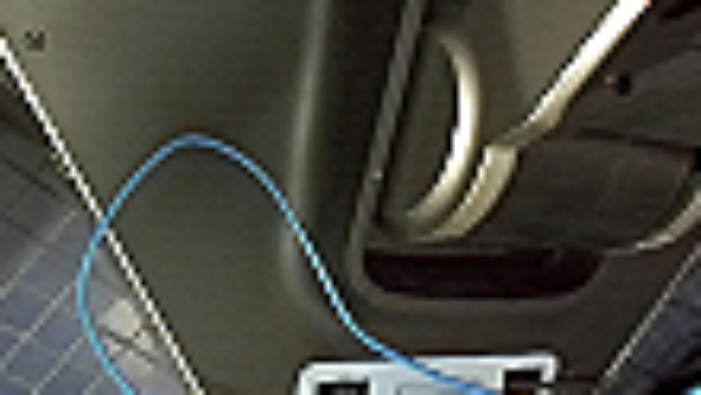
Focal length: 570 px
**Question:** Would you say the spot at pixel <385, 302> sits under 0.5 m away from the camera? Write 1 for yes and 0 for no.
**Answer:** 1

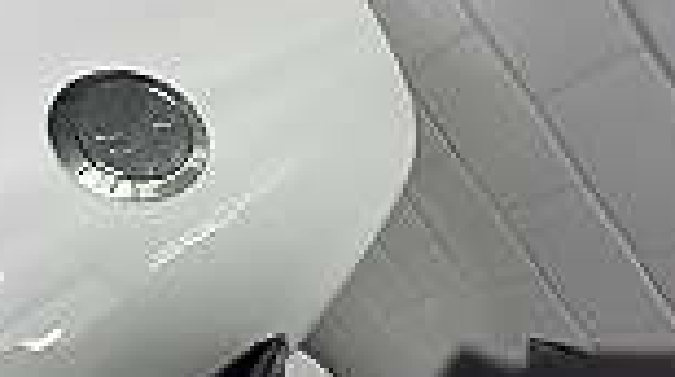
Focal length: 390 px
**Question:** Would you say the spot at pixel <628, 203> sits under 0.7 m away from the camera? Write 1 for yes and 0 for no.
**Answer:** 1

